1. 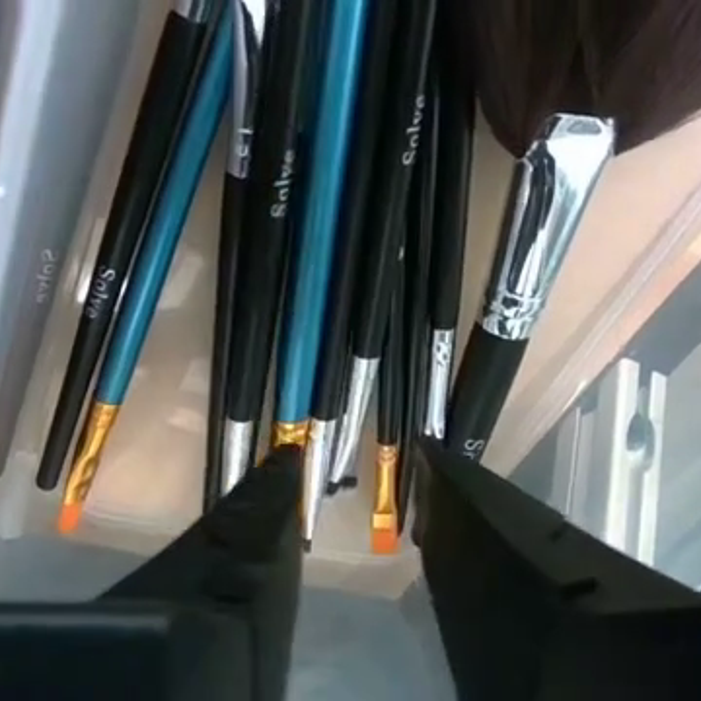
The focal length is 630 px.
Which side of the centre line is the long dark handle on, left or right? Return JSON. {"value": "right"}
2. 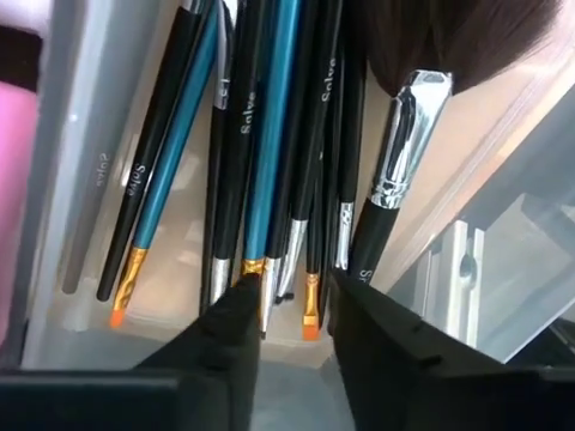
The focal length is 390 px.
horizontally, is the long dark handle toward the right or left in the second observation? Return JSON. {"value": "right"}
